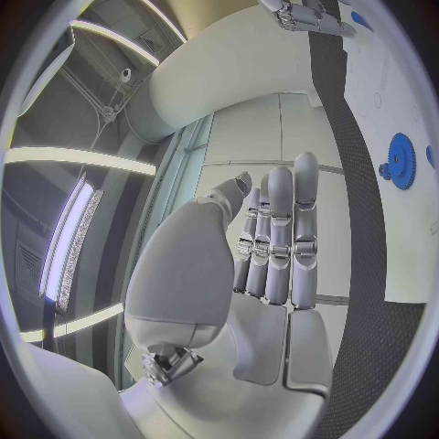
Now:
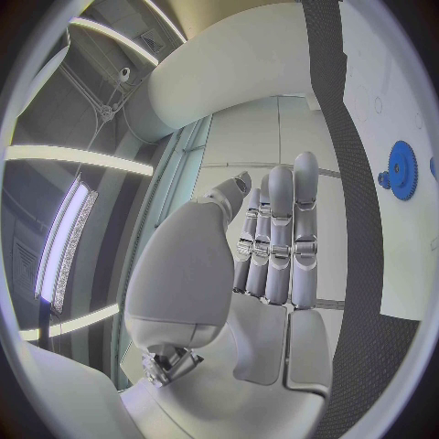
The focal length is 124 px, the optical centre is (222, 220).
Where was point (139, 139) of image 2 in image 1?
[141, 139]
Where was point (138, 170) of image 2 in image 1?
[141, 170]
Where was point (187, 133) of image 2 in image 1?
[189, 133]
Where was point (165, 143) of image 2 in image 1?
[166, 142]
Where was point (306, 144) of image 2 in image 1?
[308, 141]
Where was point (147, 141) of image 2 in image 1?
[149, 141]
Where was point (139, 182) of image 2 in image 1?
[142, 182]
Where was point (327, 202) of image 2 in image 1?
[330, 198]
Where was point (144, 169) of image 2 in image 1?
[147, 169]
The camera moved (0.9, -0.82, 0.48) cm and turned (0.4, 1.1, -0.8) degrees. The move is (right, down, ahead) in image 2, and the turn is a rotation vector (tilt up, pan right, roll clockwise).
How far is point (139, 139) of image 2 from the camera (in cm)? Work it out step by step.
Same point in image 1: (141, 139)
Lens distortion: too large to triangulate
Estimated depth: about 146.5 cm
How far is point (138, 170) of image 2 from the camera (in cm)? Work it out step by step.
Same point in image 1: (141, 170)
Lens distortion: too large to triangulate
Estimated depth: about 109.7 cm
